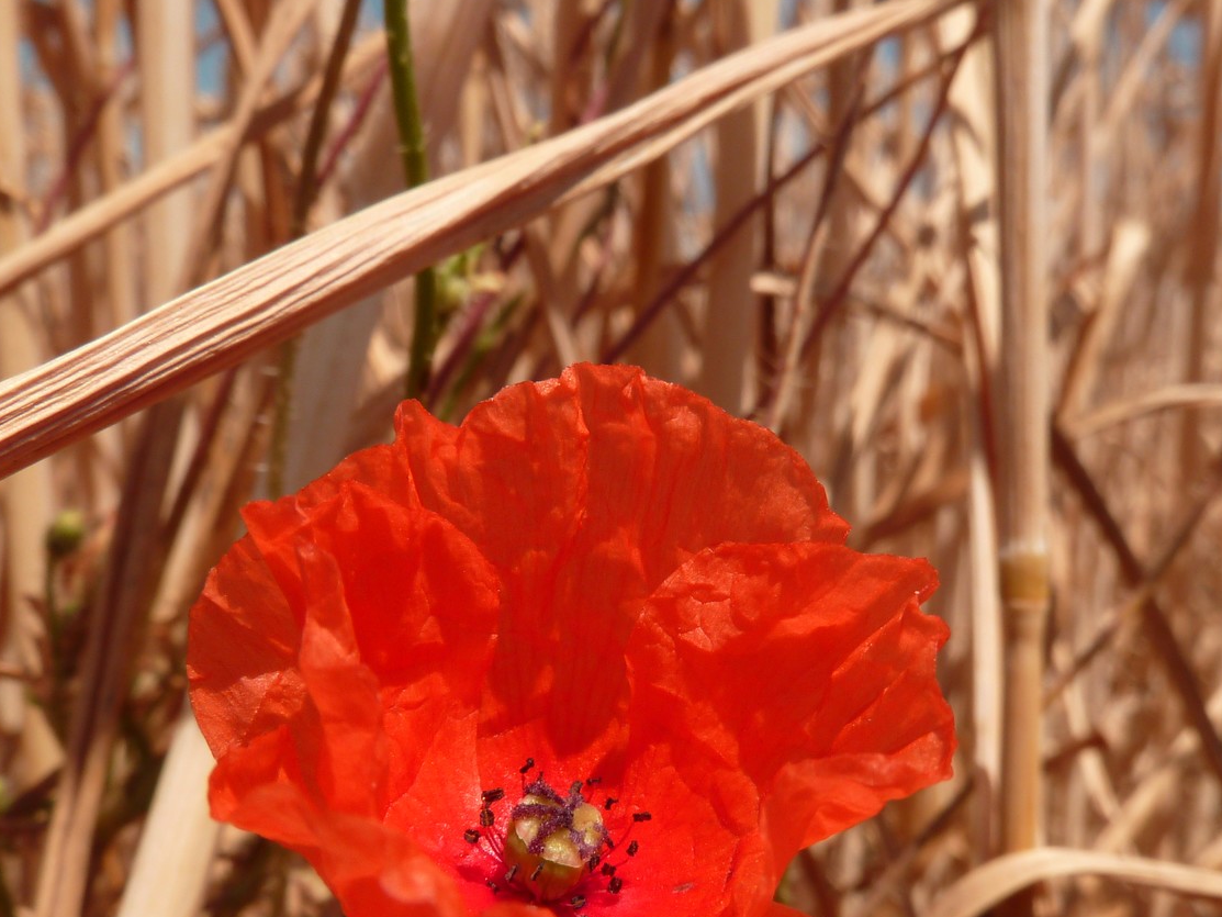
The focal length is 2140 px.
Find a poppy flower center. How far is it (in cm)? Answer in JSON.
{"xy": [552, 845], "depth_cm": 16.9}
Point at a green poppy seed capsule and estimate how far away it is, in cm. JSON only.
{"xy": [552, 842], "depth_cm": 16.9}
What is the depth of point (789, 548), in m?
0.155
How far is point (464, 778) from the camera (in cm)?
17.6
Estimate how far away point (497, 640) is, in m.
0.170
